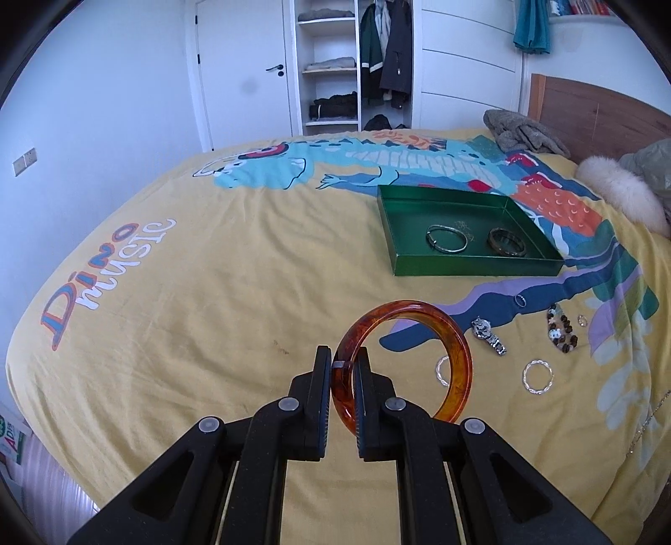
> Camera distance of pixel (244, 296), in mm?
313 millimeters
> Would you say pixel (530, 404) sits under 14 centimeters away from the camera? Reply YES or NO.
NO
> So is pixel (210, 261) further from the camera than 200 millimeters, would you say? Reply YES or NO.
YES
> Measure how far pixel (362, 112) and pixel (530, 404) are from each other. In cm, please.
174.3 centimeters
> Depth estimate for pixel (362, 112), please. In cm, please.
140.5 centimeters
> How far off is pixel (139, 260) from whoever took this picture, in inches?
15.0 inches
